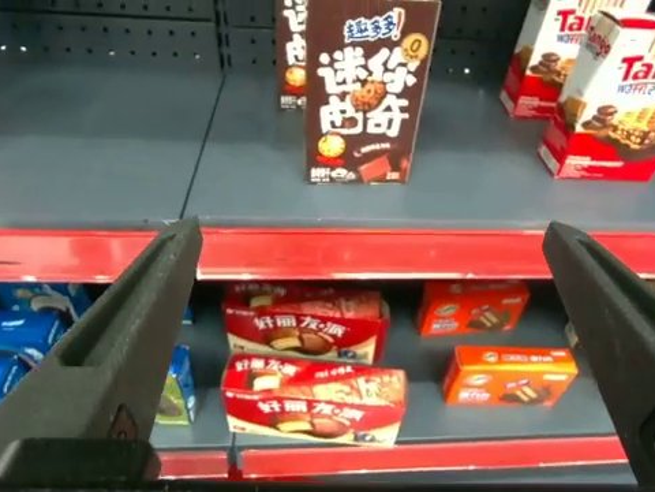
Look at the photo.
The actual distance between the brown cookie box seen at (356, 89) and point (296, 305) is close to 40.6cm.
Along the camera's viewing axis, the brown cookie box seen at (356, 89) is 34.0cm out.
Between point (296, 305) and point (98, 339), the greater distance from the camera belongs to point (296, 305).
Looking at point (341, 185) and point (36, 383), the camera sits closer to point (36, 383).
Comparing point (23, 470) and point (173, 309), the more distant object is point (173, 309).
Seen from the camera, point (314, 272) lies at a depth of 36.6cm.
The 3D distance between point (98, 339) and point (341, 185) comes to 31.7cm.
